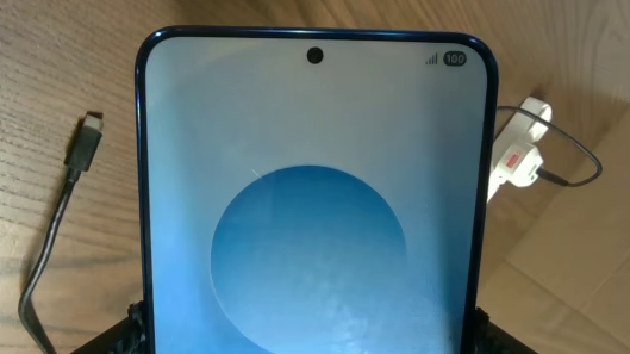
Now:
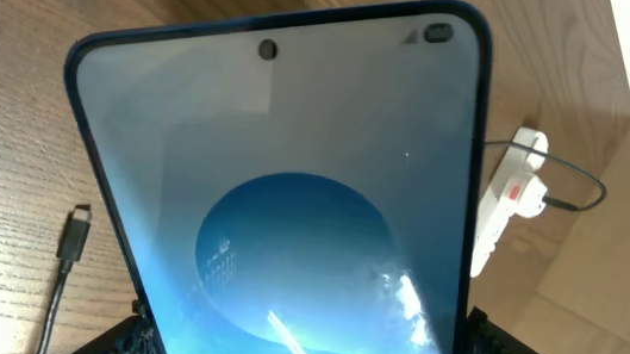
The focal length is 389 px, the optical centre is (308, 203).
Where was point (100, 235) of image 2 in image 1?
[110, 148]
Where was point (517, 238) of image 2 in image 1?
[501, 207]
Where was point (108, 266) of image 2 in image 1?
[114, 181]
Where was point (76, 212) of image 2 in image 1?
[88, 119]
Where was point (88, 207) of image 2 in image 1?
[100, 116]
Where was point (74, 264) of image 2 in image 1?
[81, 174]
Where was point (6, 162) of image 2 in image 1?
[17, 52]
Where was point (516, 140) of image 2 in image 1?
[524, 106]
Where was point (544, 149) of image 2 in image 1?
[548, 120]
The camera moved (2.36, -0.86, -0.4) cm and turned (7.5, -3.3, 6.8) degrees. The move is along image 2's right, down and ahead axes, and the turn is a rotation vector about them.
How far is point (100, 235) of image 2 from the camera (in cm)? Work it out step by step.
Same point in image 1: (110, 148)
Lens distortion: small
Corrected for the turn = (110, 148) rotated by (-7.5, 3.3, -6.8) degrees = (137, 222)
Disparity in x = 137 − 100 = 37 px
Pixels from centre = 137 − 308 = -171 px
Depth = (focal length × move right − pixels from centre × move ahead) / disparity = (389 × 2.36 − (-171) × (-0.4)) / 37 = (918.04 − 68.4) / 37 = 849.64 / 37 = 23.0 cm
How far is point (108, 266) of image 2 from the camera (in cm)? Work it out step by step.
Same point in image 1: (114, 181)
Lens distortion: small
Corrected for the turn = (114, 181) rotated by (-7.5, 3.3, -6.8) degrees = (142, 253)
Disparity in x = 142 − 108 = 34 px
Pixels from centre = 142 − 308 = -166 px
Depth = (focal length × move right − pixels from centre × move ahead) / disparity = (389 × 2.36 − (-166) × (-0.4)) / 34 = (918.04 − 66.4) / 34 = 851.64 / 34 = 25.0 cm
